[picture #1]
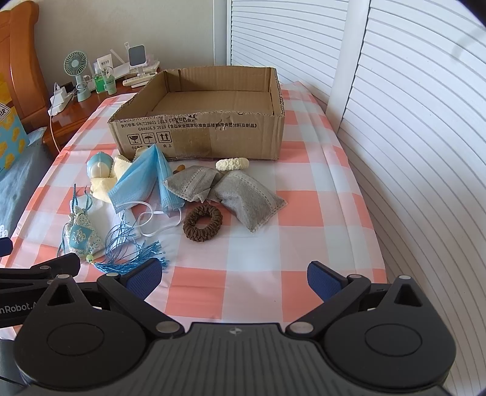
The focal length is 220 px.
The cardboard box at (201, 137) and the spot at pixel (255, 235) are 15 cm apart.
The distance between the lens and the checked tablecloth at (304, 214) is 27 cm.
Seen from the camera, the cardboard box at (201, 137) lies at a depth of 30 cm.
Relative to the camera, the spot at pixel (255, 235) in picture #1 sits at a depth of 25 cm.
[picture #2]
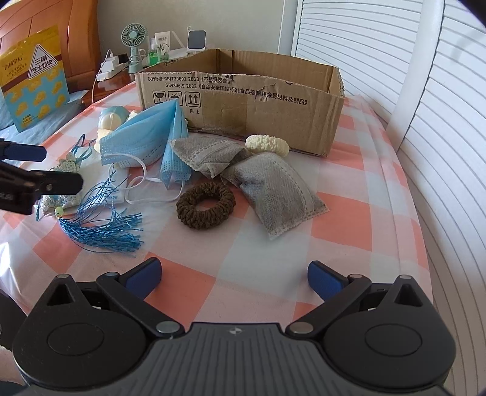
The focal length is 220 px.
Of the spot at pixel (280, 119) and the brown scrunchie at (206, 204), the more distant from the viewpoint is the spot at pixel (280, 119).
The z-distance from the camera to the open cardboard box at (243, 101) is 22 cm.
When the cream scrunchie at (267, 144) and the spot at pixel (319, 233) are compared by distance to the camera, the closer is the spot at pixel (319, 233).
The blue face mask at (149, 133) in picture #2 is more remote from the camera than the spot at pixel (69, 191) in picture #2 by 5 cm.
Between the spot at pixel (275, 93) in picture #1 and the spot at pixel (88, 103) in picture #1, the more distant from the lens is the spot at pixel (88, 103) in picture #1.
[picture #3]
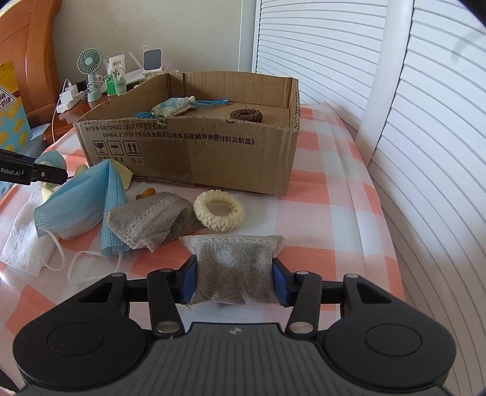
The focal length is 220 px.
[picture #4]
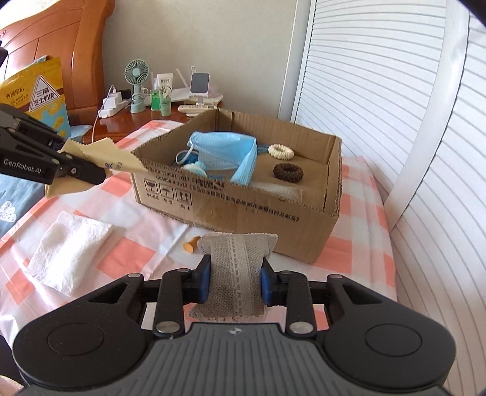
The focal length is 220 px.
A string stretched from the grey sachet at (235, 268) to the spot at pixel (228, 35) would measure 101 cm.
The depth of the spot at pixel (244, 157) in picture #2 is 21 cm.
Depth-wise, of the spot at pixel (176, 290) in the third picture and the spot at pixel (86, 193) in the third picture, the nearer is the spot at pixel (176, 290) in the third picture.
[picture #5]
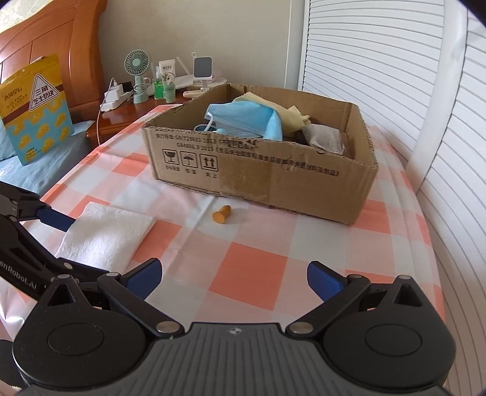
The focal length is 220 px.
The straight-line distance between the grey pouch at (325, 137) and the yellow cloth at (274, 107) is 8 cm.
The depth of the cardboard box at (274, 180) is 22 cm.
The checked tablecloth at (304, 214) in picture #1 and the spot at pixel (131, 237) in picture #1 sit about 21 cm from each other.
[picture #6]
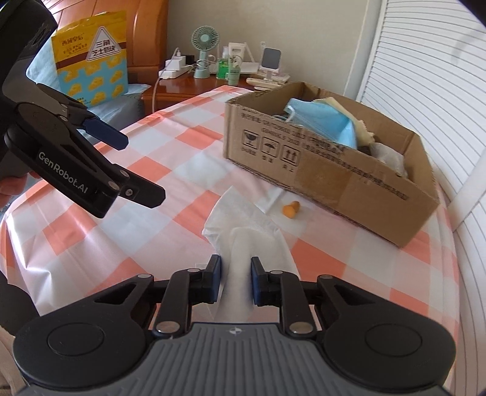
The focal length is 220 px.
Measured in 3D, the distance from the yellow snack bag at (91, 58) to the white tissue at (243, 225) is 74 cm.
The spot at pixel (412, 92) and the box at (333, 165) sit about 57 cm from each other.
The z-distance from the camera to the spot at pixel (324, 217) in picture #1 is 26 cm.
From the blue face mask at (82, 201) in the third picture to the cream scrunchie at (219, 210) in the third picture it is 13 cm.
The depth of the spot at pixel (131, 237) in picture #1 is 24 cm.
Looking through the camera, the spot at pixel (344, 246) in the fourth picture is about 27 cm away.
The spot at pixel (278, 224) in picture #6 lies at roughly 22 cm from the camera.
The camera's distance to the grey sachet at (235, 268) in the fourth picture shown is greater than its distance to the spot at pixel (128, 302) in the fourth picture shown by 5 cm.
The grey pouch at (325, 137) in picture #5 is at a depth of 27 cm.
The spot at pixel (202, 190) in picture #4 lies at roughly 24 cm from the camera.
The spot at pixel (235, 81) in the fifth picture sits 93 cm from the camera.
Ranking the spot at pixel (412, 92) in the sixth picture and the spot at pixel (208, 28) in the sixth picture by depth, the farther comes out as the spot at pixel (208, 28) in the sixth picture.
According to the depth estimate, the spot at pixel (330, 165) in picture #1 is 33 cm from the camera.
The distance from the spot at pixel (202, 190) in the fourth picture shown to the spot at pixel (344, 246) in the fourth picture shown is 19 cm.
